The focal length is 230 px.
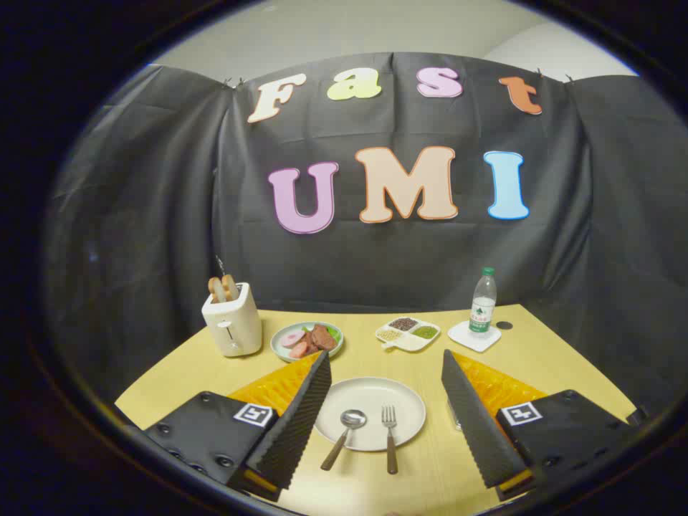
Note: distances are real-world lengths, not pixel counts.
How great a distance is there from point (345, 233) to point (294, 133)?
0.546m

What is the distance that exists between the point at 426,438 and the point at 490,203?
0.870 m

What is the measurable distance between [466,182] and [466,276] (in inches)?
16.47

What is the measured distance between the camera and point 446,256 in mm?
820

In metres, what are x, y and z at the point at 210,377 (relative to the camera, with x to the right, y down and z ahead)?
(-0.360, 0.327, 0.447)

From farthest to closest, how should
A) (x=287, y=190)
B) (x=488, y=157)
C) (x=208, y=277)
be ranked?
1. (x=208, y=277)
2. (x=287, y=190)
3. (x=488, y=157)

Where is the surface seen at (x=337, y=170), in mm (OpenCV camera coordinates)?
(-36, -379, 843)

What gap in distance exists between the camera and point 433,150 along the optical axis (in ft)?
2.435

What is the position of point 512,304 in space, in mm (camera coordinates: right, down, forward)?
(686, 219, 772)

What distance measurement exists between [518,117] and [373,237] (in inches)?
35.24

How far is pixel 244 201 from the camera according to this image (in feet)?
3.143

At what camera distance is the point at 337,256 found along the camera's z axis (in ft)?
3.001

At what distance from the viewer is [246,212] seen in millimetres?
966

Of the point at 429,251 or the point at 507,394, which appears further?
the point at 429,251

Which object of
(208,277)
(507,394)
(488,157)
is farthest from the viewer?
(208,277)

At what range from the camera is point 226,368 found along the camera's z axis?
497 mm

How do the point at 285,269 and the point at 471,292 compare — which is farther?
the point at 285,269

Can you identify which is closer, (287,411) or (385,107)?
(287,411)

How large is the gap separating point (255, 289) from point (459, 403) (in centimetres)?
105.7

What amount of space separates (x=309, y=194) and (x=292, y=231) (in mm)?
179

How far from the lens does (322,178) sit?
0.862 m

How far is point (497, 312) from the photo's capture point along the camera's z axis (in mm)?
690

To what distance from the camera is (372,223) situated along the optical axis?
0.858 m
